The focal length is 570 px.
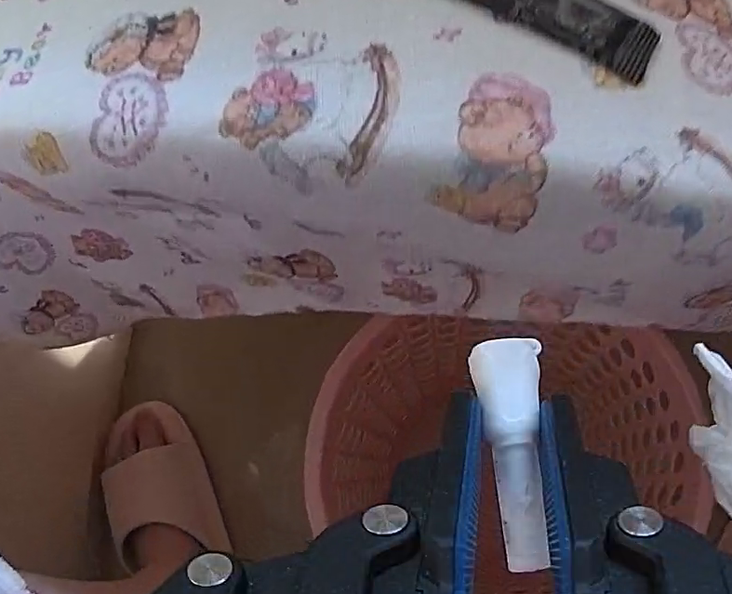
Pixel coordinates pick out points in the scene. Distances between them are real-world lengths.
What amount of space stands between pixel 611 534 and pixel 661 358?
281mm

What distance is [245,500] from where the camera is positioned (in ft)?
1.69

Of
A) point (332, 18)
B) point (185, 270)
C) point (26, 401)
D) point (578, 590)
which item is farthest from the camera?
point (26, 401)

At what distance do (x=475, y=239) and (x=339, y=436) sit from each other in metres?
0.22

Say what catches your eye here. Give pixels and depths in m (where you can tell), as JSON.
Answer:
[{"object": "tabletop", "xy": [229, 165], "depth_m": 0.139}, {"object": "pink bin", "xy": [415, 388]}, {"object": "white tube", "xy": [510, 397], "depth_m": 0.119}]

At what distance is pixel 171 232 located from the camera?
0.22 meters

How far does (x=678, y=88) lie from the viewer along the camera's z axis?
5.16 inches

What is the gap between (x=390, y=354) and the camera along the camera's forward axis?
0.36m

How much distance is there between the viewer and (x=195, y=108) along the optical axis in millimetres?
138

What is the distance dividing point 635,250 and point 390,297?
12.0cm

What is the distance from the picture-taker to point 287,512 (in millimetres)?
509

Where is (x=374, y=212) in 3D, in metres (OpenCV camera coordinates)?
(0.002, -0.021, 0.143)

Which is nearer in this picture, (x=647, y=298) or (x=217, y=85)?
(x=217, y=85)

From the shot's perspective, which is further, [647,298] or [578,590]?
[647,298]

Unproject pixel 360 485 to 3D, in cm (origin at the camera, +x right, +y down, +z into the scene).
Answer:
(-0.8, 12.9, 37.9)

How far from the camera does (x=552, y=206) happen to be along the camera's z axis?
0.434ft

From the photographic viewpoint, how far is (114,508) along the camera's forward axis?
45.4cm
